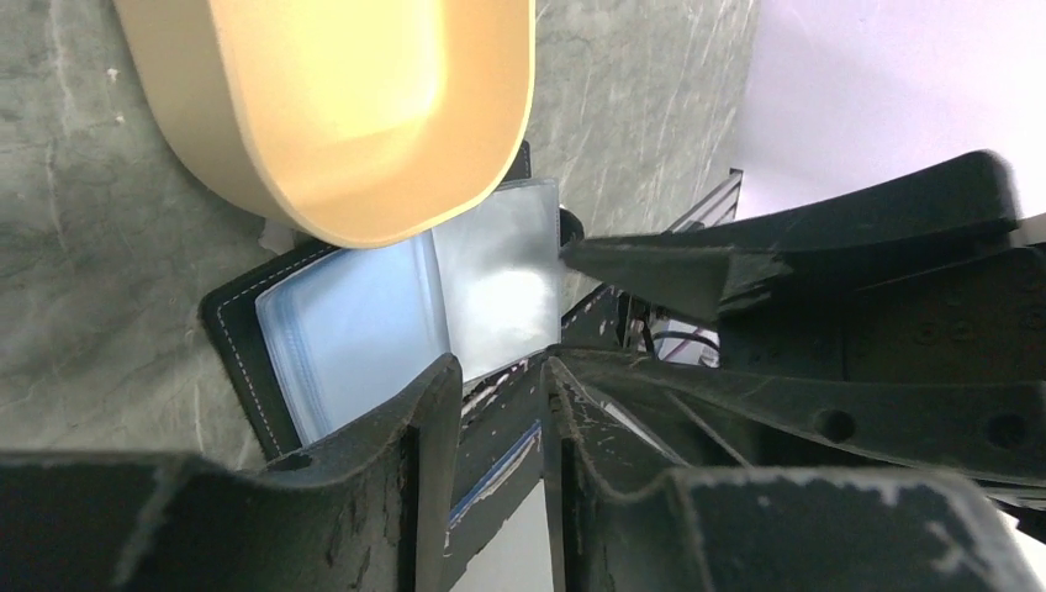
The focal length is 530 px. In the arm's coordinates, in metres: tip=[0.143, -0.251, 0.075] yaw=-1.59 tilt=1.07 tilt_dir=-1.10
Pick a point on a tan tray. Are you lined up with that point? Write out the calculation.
Tan tray: at (339, 107)
Going straight down, the gripper lands at: (350, 308)
Error right in the picture ~ 0.014 m (measured in the arm's xy plane; from this camera angle, the point appears left of the landing spot)
Error up in the picture ~ 0.062 m
Picture right, in the arm's axes = (cos(yaw), sin(yaw)) = (cos(-1.59), sin(-1.59)) = (-0.019, -1.000)
Picture up, in the arm's axes = (-sin(yaw), cos(yaw)) = (1.000, -0.019)
Move = error right * picture right + error up * picture up = 0.014 * (-0.019, -1.000) + 0.062 * (1.000, -0.019) = (0.062, -0.015) m
Target = tip + move = (0.143, -0.251) + (0.062, -0.015) = (0.205, -0.266) m
Distance to move = sqrt(0.062**2 + (-0.015)**2) = 0.064 m
Lined up (within 0.02 m)? 0.064 >= 0.02, so no
